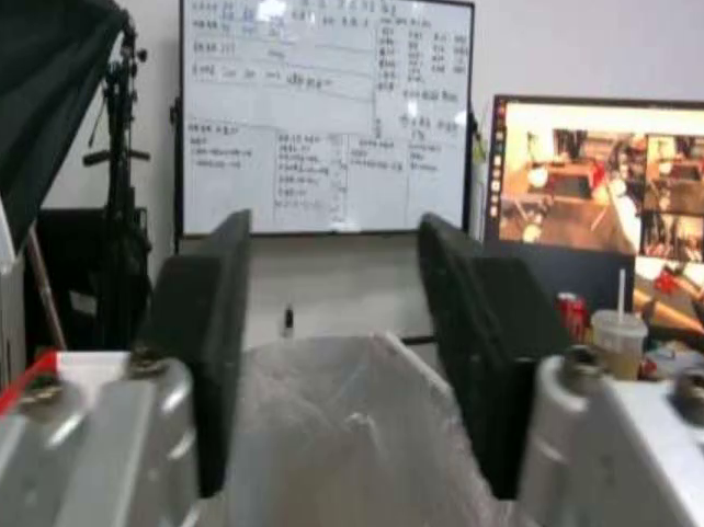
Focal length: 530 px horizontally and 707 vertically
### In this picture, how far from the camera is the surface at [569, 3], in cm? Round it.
Around 302 centimetres

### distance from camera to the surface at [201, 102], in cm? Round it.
Around 225 centimetres

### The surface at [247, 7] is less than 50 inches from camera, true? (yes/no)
No

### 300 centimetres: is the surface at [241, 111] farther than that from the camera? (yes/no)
No

